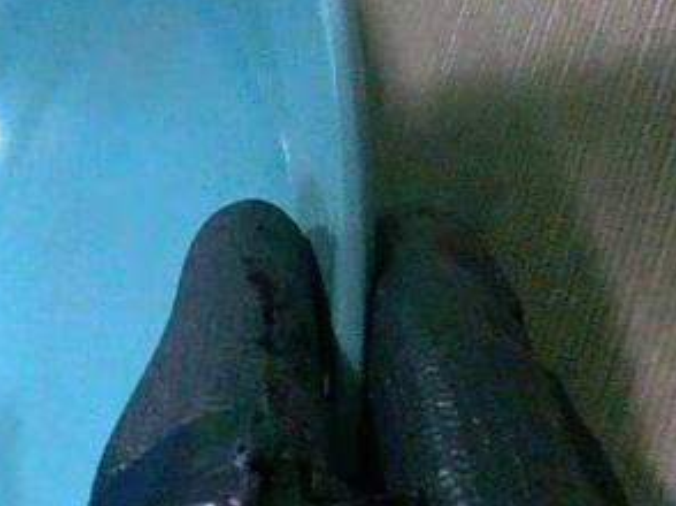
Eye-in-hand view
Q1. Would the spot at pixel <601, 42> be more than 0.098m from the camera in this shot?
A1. Yes

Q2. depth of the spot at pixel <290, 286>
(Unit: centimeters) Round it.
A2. That's 8cm.

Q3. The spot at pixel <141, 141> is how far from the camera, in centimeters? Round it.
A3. It's 17cm away.

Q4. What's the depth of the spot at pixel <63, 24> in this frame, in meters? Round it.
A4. Roughly 0.19m.

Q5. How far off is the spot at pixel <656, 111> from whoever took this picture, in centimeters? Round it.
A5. Its depth is about 12cm.

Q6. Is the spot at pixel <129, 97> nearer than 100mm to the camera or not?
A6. No

